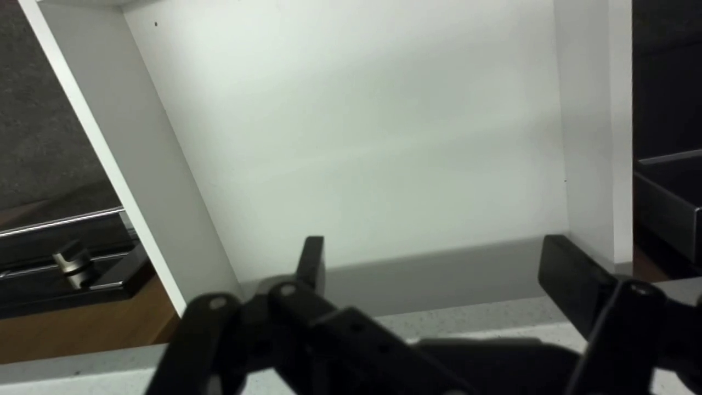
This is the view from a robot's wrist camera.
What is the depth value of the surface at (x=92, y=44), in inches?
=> 12.5 in.
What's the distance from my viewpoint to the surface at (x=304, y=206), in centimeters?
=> 41.8 cm.
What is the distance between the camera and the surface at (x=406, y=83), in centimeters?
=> 35.8 cm.
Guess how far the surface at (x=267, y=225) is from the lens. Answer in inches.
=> 17.0 in.
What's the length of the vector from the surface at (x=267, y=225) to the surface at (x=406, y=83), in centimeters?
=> 20.6 cm.
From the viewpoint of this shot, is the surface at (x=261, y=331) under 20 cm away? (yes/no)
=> Yes.
